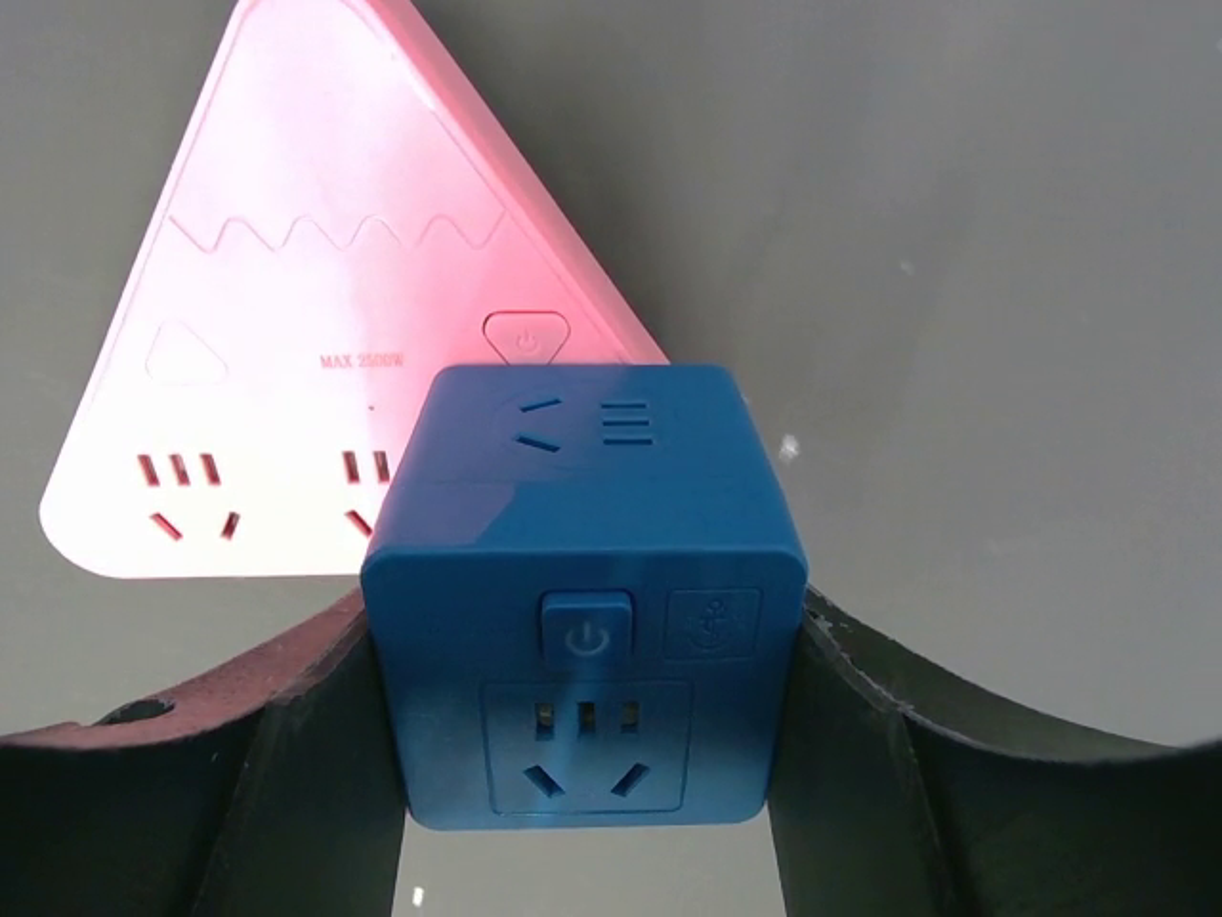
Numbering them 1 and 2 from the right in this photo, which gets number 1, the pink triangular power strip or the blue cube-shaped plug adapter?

the blue cube-shaped plug adapter

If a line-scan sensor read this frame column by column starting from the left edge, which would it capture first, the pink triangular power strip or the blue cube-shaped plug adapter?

the pink triangular power strip

